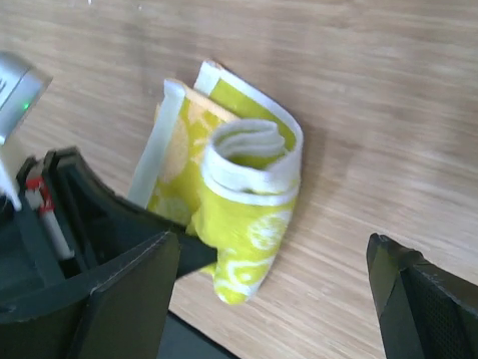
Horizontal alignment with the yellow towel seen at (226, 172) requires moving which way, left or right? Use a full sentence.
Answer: Relative to the gripper, the yellow towel seen at (226, 172) is on the left.
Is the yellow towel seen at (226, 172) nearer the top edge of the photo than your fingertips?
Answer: Yes.
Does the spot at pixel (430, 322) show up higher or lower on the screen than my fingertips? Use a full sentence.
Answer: The spot at pixel (430, 322) is lower in the picture.
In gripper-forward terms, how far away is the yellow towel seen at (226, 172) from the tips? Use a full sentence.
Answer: In the gripper's forward direction, the gap from the tips to the yellow towel seen at (226, 172) measures 2.3 in.
